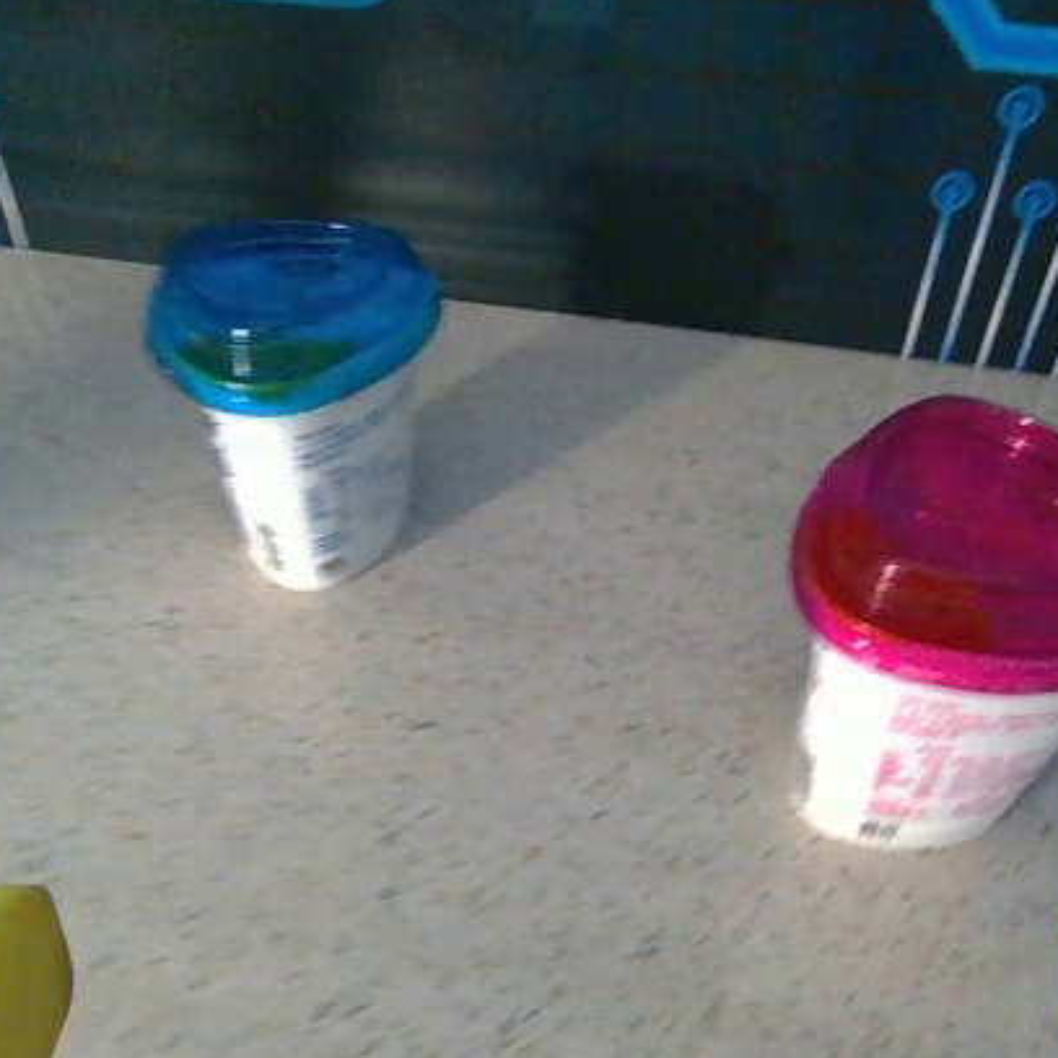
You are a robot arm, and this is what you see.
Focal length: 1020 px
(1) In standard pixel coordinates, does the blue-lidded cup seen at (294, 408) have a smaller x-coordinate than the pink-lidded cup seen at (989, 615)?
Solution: yes
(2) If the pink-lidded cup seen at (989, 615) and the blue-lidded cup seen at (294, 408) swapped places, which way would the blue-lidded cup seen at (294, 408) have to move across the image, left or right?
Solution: right
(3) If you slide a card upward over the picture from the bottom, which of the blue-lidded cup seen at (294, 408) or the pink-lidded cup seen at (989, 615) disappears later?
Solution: the blue-lidded cup
